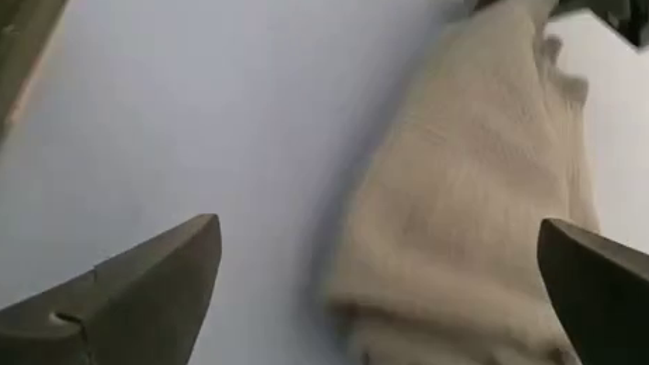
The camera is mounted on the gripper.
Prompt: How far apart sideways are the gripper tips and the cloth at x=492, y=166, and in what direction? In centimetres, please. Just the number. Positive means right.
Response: 5.2

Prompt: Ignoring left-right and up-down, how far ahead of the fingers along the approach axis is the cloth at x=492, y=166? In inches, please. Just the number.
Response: 2.7

